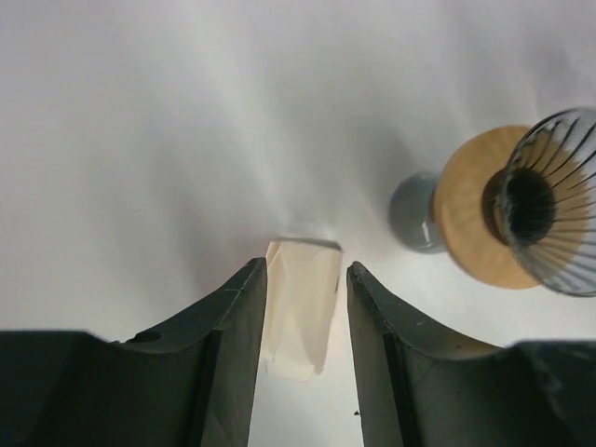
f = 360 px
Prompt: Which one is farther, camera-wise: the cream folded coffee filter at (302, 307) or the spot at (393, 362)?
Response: cream folded coffee filter at (302, 307)

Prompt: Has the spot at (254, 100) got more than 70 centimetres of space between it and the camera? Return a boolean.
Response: False

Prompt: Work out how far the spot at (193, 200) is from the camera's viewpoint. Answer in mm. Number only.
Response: 364

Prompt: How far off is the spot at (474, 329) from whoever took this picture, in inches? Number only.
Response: 16.1

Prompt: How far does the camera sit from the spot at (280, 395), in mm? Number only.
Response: 379

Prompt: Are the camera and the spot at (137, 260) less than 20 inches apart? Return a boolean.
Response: True

